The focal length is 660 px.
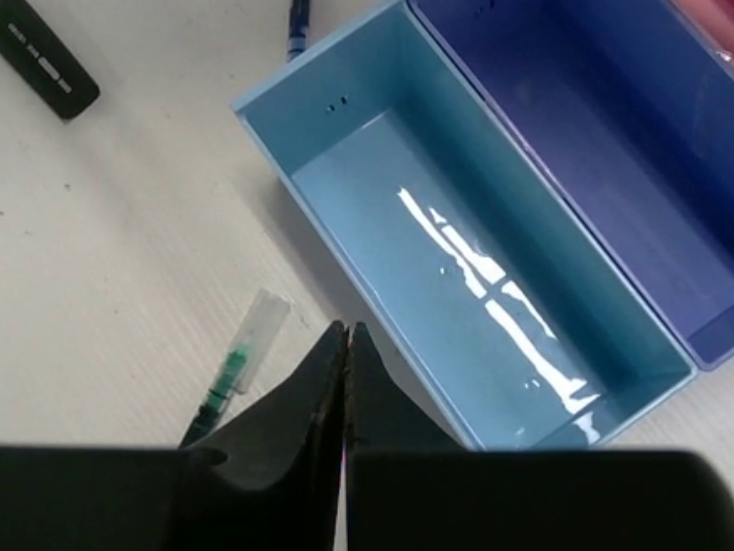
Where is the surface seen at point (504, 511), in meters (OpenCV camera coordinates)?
(0.007, 0.011, 0.032)

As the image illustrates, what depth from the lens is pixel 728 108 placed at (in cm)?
23.0

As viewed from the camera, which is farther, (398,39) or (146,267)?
(146,267)

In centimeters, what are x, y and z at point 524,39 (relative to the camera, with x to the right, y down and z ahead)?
(7.3, -10.9, 30.1)

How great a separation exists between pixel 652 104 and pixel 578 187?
1.76 inches

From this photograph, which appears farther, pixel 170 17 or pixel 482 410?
pixel 170 17

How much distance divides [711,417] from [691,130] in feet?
0.386

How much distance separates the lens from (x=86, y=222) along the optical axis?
12.29 inches

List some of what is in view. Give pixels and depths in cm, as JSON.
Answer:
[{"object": "green-ended pen", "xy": [232, 372], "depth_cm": 28.8}, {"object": "light blue tray", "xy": [343, 104], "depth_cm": 27.5}]

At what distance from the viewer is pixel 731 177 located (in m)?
0.252

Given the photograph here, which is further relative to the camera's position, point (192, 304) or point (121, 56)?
point (121, 56)

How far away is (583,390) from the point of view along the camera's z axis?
0.272 metres

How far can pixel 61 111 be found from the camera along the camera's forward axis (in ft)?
1.040

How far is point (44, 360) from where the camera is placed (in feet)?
0.993

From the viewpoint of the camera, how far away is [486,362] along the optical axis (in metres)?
0.279

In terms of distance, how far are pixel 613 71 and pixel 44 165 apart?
269mm

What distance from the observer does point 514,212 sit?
0.886 ft

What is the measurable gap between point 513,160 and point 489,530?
0.211 m
